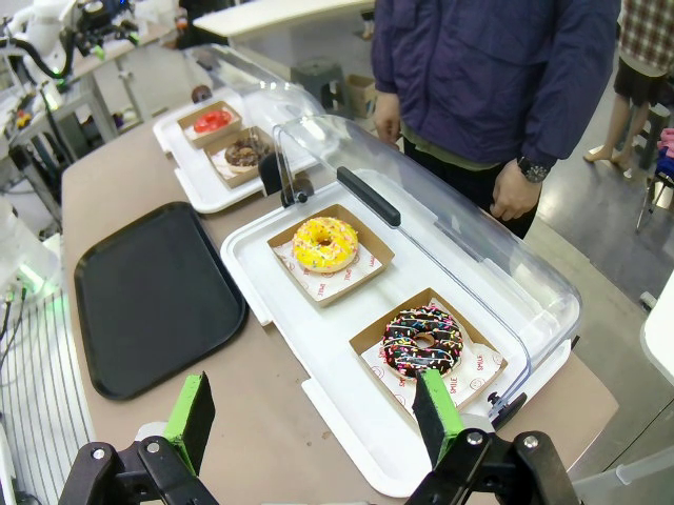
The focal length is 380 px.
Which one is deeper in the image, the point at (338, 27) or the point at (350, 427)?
The point at (338, 27).
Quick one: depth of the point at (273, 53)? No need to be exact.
About 230 centimeters.
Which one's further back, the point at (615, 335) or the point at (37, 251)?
The point at (615, 335).
